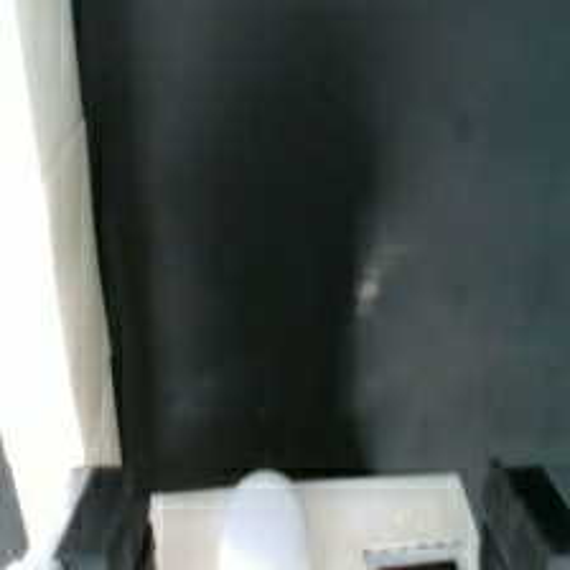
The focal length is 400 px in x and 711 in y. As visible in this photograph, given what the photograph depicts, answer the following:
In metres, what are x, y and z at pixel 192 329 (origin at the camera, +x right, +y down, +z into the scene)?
(-0.036, 0.010, 0.148)

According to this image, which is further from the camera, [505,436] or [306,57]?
[505,436]

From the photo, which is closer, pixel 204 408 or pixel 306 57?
pixel 306 57

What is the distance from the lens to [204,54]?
0.119m

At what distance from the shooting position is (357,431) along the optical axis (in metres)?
0.171

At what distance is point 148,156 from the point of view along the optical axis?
0.126m

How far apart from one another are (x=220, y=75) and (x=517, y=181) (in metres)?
0.104

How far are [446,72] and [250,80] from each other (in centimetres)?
6.1

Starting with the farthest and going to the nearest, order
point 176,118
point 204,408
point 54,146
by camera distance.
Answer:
1. point 204,408
2. point 176,118
3. point 54,146

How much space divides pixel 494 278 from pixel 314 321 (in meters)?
0.069

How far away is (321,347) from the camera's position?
6.13 inches

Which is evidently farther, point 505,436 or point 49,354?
point 505,436

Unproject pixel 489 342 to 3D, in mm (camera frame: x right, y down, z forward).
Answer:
(81, 14, 162)

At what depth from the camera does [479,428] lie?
6.96 inches

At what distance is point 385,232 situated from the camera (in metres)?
0.142

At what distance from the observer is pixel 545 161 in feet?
0.458

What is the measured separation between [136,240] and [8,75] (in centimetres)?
5.2

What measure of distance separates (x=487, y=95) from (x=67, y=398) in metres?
0.138

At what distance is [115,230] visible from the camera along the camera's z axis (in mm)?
133

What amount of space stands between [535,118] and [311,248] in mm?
78

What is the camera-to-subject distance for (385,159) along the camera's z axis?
0.439 ft

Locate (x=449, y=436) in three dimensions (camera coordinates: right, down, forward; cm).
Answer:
(7.0, 3.9, 17.7)

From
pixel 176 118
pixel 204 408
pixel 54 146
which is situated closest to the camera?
pixel 54 146
